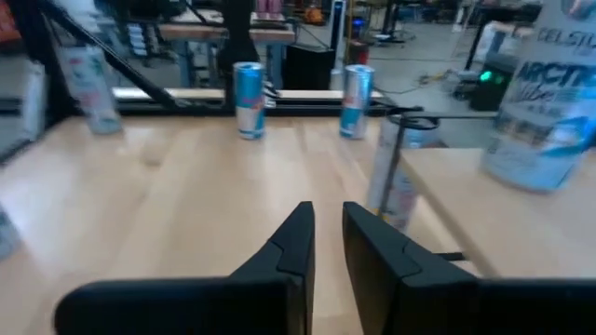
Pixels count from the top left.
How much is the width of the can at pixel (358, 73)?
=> Just about 4.9 cm.
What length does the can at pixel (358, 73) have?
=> Approximately 13.9 cm.
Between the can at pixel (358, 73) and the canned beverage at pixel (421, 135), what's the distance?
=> approx 29.7 cm
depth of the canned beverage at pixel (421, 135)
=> 27.9 cm from the camera.
